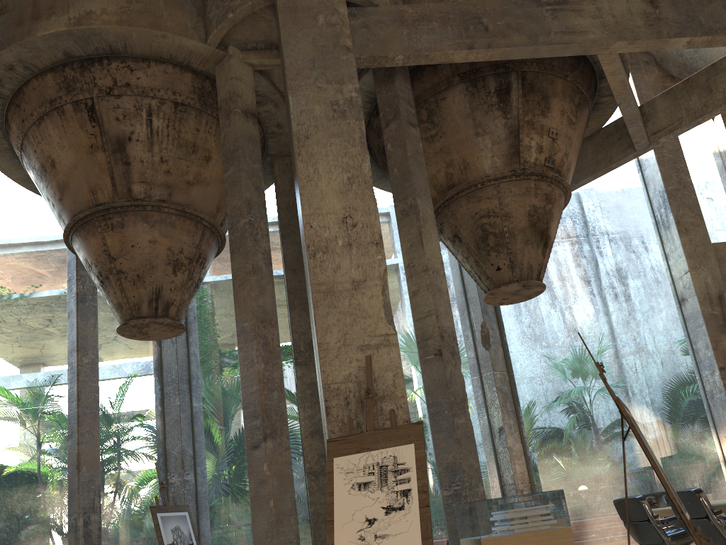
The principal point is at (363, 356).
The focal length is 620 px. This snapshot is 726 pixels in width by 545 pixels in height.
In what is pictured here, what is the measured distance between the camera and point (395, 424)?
4173 millimetres

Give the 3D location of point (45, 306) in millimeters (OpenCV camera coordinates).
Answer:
(-21342, -3402, 41912)

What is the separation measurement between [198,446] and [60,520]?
7.80 m

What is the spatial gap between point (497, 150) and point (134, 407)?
18.5 meters

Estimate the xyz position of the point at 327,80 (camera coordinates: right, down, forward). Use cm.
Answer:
(-31, -241, 543)

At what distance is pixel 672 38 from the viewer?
6.95 meters

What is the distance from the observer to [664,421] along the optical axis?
1922 inches

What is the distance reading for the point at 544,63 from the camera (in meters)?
7.60

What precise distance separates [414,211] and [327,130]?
175 cm

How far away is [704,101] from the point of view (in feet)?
27.9

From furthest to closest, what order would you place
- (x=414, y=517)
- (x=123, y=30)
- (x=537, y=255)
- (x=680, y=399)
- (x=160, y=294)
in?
1. (x=680, y=399)
2. (x=537, y=255)
3. (x=160, y=294)
4. (x=123, y=30)
5. (x=414, y=517)

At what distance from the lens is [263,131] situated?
337 inches

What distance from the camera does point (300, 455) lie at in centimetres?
4116

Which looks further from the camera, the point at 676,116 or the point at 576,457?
the point at 576,457

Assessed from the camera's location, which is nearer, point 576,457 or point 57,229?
point 57,229

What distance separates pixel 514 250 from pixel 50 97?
5761 mm

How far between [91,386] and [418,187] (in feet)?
18.1

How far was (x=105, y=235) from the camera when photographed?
733 centimetres

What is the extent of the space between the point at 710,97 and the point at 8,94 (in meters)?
8.94

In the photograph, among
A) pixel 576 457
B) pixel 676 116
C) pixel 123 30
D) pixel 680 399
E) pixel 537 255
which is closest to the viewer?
pixel 123 30

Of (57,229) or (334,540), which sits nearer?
(334,540)

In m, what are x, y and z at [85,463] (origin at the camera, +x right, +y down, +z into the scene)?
(-3.84, 1.47, 8.63)

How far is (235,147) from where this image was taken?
6.85 metres
